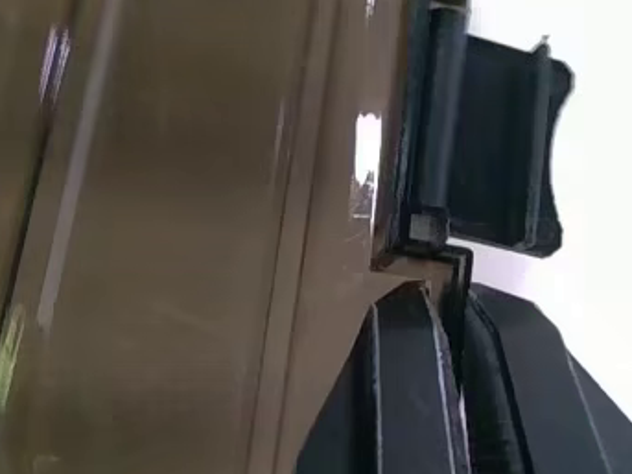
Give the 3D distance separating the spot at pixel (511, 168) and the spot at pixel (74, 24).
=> 0.074 m
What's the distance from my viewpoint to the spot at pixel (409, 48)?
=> 0.106 m
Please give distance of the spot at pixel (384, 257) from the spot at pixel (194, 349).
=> 0.033 m
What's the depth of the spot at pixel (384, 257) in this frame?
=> 0.101 m
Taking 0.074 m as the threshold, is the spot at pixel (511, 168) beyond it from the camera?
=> Yep
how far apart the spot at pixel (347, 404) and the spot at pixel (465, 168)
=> 0.042 m
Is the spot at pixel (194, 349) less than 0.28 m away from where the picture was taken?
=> Yep
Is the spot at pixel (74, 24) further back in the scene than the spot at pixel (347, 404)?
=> Yep
